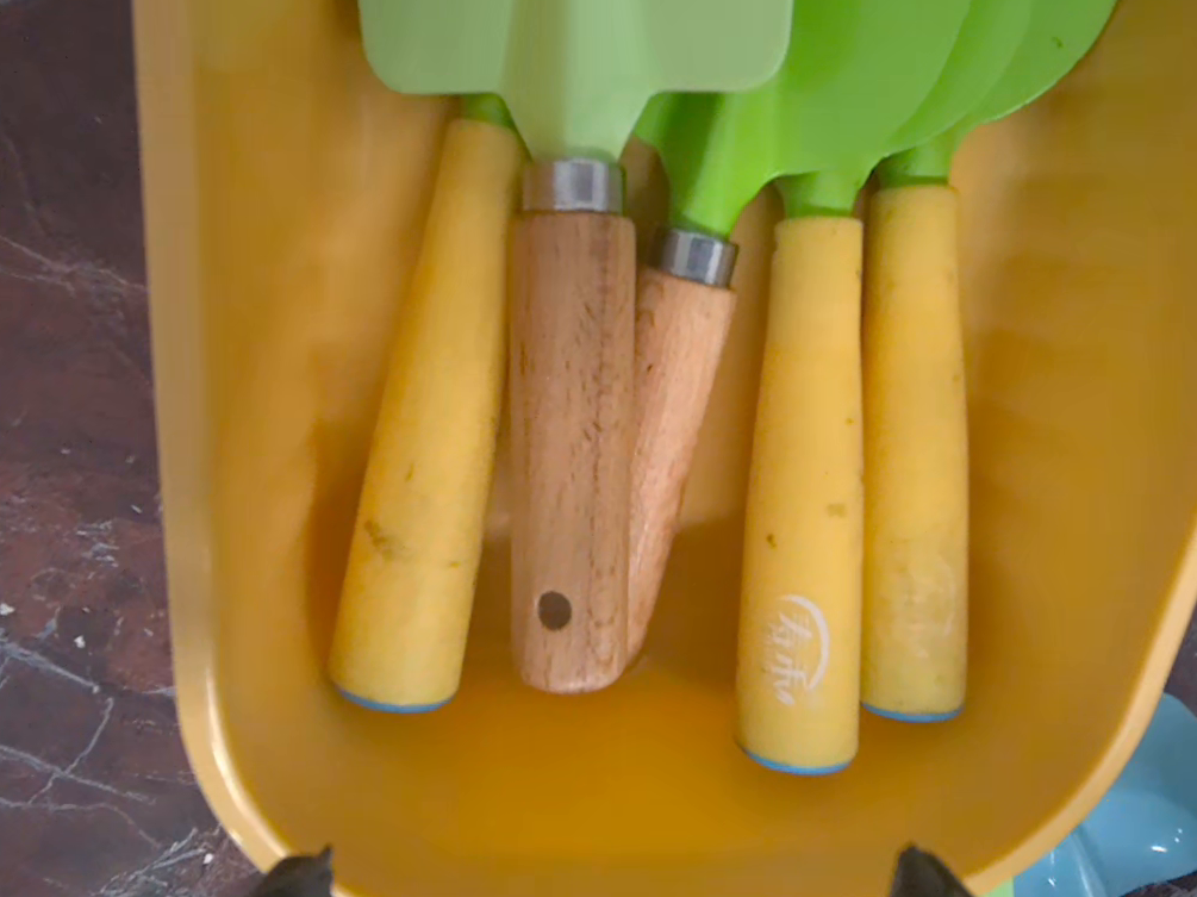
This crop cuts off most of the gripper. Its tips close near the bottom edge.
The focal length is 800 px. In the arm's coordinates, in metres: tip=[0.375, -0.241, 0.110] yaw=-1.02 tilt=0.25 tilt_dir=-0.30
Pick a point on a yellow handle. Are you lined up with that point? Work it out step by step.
Yellow handle: pixel (416, 543)
Going straight down, the gripper lands at: (553, 653)
Gap right in the picture ≈ -0.023 m
Gap up in the picture ≈ 0.018 m
Picture right, in the arm's axes = (cos(yaw), sin(yaw)) = (cos(-1.02), sin(-1.02)) = (0.523, -0.852)
Picture up, in the arm's axes = (-sin(yaw), cos(yaw)) = (0.852, 0.523)
Move = gap right · picture right + gap up · picture up = -0.023 · (0.523, -0.852) + 0.018 · (0.852, 0.523) = (0.003, 0.029) m
Goal = tip + move = (0.375, -0.241) + (0.003, 0.029) = (0.378, -0.212) m
Length of the move = √(0.003² + 0.029²) = 0.029 m
Lined up (within 0.02 m)? 0.029 ≥ 0.02, so no
